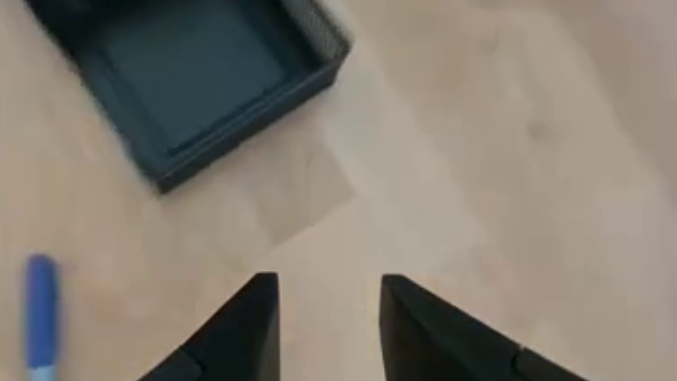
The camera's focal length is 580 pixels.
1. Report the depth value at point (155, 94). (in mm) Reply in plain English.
Looking through the camera, point (155, 94) is about 277 millimeters away.
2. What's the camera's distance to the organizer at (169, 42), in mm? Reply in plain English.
The distance between the lens and the organizer at (169, 42) is 281 millimeters.
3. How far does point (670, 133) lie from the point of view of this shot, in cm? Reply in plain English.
The z-distance from the camera to point (670, 133) is 32.5 centimeters.
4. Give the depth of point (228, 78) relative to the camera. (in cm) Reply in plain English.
Measured from the camera, point (228, 78) is 28.4 centimeters away.
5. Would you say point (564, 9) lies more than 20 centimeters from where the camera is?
Yep
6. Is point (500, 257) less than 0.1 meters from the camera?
Nope
